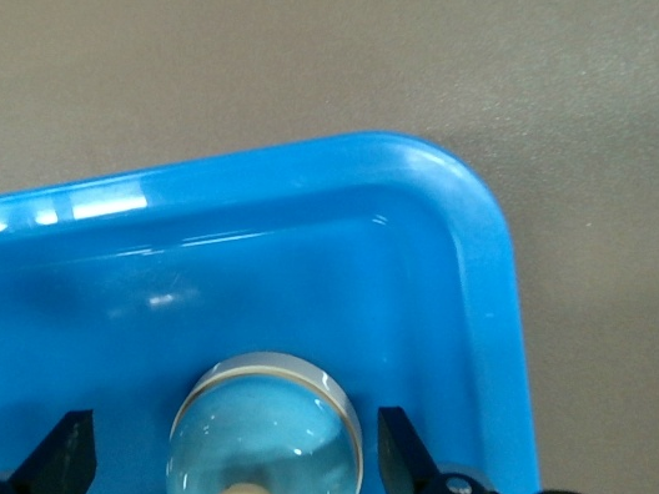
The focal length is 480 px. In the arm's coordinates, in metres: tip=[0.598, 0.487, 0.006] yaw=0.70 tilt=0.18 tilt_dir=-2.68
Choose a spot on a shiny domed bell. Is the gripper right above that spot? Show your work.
Shiny domed bell: at (261, 450)
Going straight down, the gripper lands at: (235, 417)
Gap right in the image ≈ 0.014 m
Gap up in the image ≈ 0.004 m
Image right, in the arm's axes = (cos(yaw), sin(yaw)) = (cos(0.70), sin(0.70)) = (0.765, 0.644)
Image up, in the arm's axes = (-sin(yaw), cos(yaw)) = (-0.644, 0.765)
Move = gap right × image right + gap up × image up = 0.014 × (0.765, 0.644) + 0.004 × (-0.644, 0.765) = (0.008, 0.012) m
Goal = tip + move = (0.598, 0.487) + (0.008, 0.012) = (0.606, 0.499) m
Distance to move = √(0.008² + 0.012²) = 0.014 m
Lined up (within 0.02 m)? 0.014 < 0.02, so yes
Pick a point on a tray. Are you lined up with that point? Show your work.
Tray: at (464, 227)
Going straight down, the gripper lands at: (235, 417)
Gap right in the image ≈ 0.068 m
Gap up in the image ≈ 0.065 m
Image right, in the arm's axes = (cos(yaw), sin(yaw)) = (cos(0.70), sin(0.70)) = (0.765, 0.644)
Image up, in the arm's axes = (-sin(yaw), cos(yaw)) = (-0.644, 0.765)
Move = gap right × image right + gap up × image up = 0.068 × (0.765, 0.644) + 0.065 × (-0.644, 0.765) = (0.010, 0.094) m
Goal = tip + move = (0.598, 0.487) + (0.010, 0.094) = (0.608, 0.581) m
Distance to move = √(0.010² + 0.094²) = 0.095 m
Lined up (within 0.02 m)? 0.095 ≥ 0.02, so no
